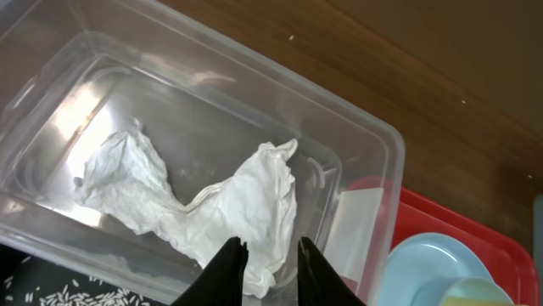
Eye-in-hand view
With 400 millimetres more along my pointing direction, would I still be short of the red serving tray at (425, 217)?
=> no
Forward gap along the approach axis between gripper tips and the white tissue at (242, 207)? I need it in millimeters. Digits only.
=> 138
Please report the left/right offset of the red serving tray at (425, 217) from the gripper. I need it in millimeters.
=> right 196
distance left right from fingers to the white tissue at (242, 207)? I need it in millimeters.
=> left 27
